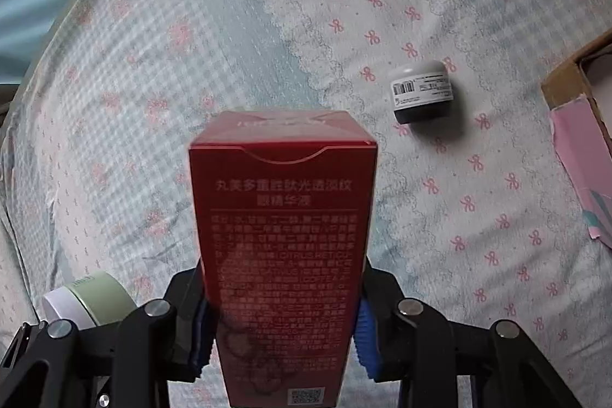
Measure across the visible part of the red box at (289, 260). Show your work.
Physical size: about 4.1 cm
Opposite edges: (200, 260), (365, 260)
Apparent size = 365 - 200 = 165 px
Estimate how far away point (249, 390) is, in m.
0.096
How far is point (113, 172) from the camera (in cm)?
47.7
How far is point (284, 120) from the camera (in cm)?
9.1
